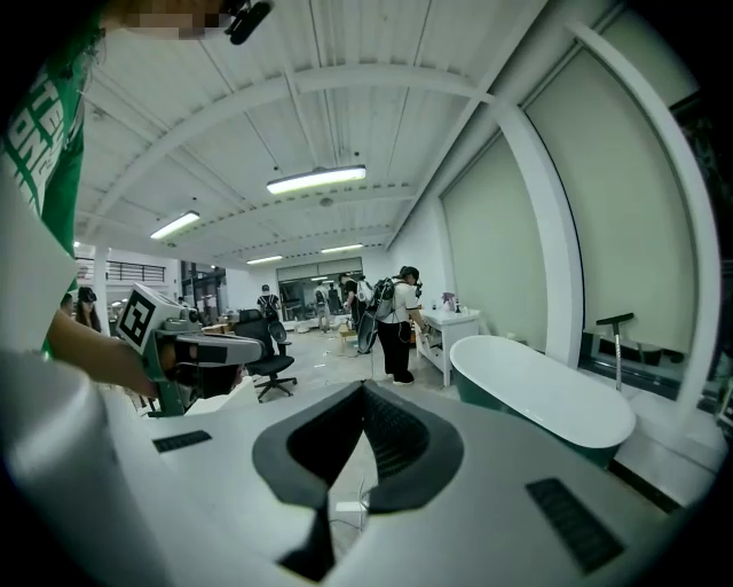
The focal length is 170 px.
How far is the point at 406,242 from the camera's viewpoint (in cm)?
408.6

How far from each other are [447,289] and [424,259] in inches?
35.99

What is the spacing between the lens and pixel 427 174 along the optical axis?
2074 mm

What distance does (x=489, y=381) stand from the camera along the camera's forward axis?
3.767 feet

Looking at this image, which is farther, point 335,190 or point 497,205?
point 335,190

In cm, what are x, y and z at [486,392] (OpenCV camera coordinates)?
(66.5, 53.0, 75.8)

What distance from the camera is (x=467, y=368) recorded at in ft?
3.889

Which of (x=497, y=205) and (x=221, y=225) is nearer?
(x=497, y=205)

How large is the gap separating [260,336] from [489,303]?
2.997 metres

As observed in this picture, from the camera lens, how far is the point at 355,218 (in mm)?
3852

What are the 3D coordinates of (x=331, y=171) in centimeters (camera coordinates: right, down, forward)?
(-37.0, -139.4, 167.5)

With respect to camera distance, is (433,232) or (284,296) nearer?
(433,232)

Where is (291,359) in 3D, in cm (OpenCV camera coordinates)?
(-96.9, 84.3, 211.5)

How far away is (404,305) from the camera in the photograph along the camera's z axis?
1.772 metres

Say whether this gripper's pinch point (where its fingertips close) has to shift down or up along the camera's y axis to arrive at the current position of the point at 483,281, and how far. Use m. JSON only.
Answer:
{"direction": "up", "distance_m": 0.225}

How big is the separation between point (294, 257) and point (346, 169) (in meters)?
3.533

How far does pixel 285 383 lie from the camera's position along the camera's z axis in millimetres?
2255

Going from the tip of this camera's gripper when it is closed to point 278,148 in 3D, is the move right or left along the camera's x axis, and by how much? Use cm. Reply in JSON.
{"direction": "left", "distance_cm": 93.7}

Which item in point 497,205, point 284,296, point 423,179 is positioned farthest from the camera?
point 284,296

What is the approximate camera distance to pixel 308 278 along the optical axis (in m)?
4.713

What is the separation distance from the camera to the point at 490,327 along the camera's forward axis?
1.759 meters

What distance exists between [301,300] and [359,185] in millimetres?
3378

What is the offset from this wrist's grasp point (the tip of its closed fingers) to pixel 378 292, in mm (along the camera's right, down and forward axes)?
(156, -84, 1744)

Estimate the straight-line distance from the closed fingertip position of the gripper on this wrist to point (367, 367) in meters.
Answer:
2.740

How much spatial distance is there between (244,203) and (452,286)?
11.854ft

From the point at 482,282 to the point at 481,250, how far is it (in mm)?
385

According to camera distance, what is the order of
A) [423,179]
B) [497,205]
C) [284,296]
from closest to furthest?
1. [497,205]
2. [423,179]
3. [284,296]
